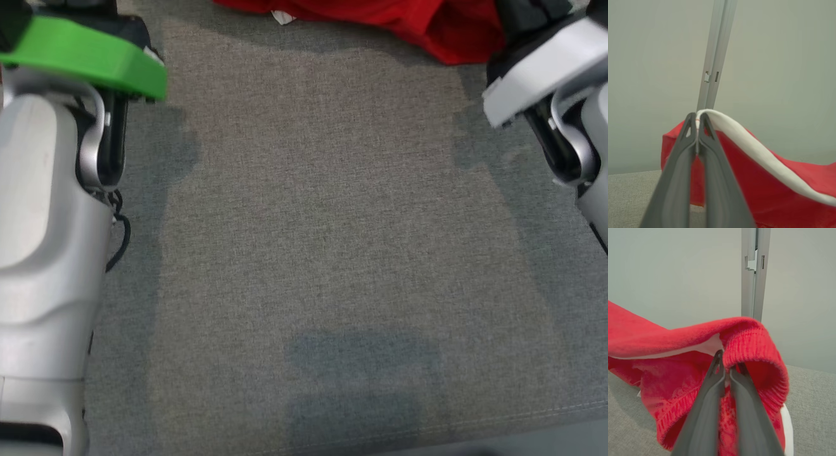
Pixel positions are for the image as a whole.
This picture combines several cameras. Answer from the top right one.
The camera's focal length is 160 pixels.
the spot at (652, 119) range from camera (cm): 47.5
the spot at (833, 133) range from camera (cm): 92.2
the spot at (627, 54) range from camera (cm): 36.5
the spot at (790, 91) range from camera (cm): 66.9
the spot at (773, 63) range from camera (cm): 57.8
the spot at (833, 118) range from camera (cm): 86.1
